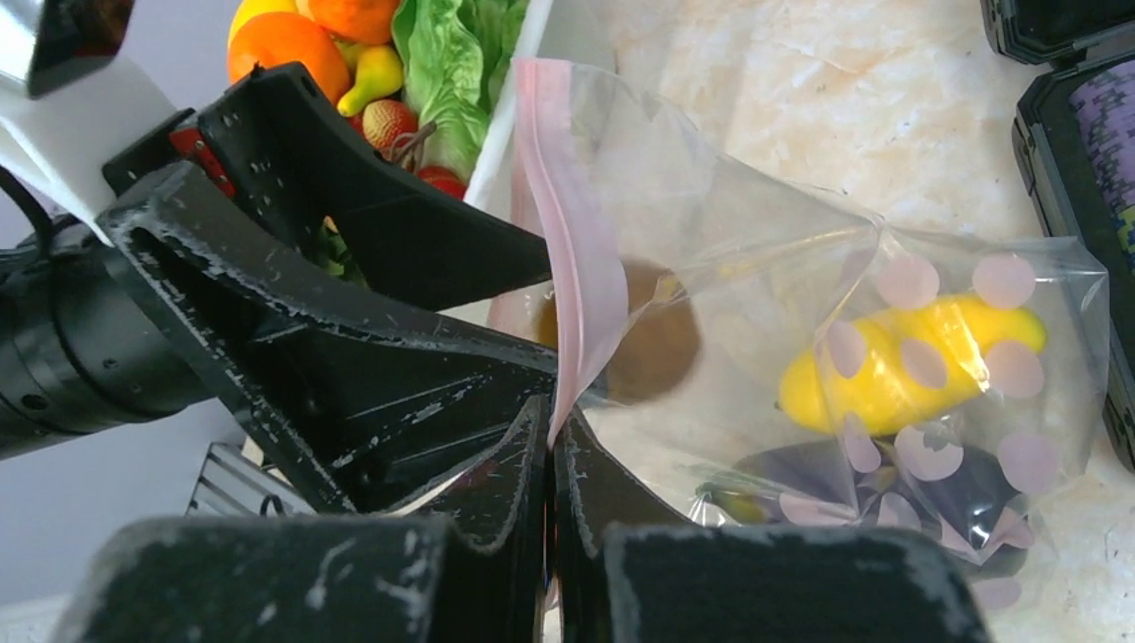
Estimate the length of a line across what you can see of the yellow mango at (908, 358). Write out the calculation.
Physical size ~ 5.5 cm
Opposite edges: (890, 309), (931, 417)
Apparent size = sqrt((931 - 890)**2 + (417 - 309)**2) = 116 px
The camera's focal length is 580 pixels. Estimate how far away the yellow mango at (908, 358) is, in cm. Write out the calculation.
Distance = focal length * physical size / apparent size = 580 * 5.5 / 116 = 27.5 cm
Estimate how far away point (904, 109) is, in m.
0.38
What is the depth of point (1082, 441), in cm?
28.4
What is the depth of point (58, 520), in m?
0.60
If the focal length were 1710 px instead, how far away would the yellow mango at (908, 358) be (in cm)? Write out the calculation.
Distance = focal length * physical size / apparent size = 1710 * 5.5 / 116 = 81.1 cm
